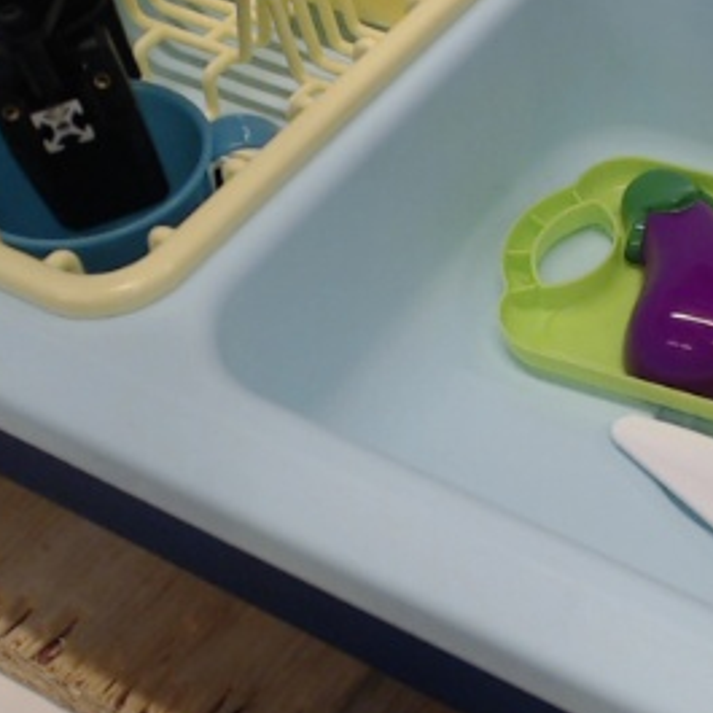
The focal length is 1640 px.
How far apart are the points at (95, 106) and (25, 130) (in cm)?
1.5
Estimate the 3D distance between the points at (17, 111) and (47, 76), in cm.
1.5
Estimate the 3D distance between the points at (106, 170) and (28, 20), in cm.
5.2
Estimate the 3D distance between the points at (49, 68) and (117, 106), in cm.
2.0
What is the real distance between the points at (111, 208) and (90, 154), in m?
0.016
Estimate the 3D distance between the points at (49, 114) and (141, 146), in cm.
2.7
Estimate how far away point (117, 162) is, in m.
0.371
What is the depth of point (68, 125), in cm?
34.1
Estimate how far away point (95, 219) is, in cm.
37.8
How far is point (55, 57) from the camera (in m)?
0.340
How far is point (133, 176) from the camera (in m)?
0.374
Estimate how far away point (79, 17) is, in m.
0.410
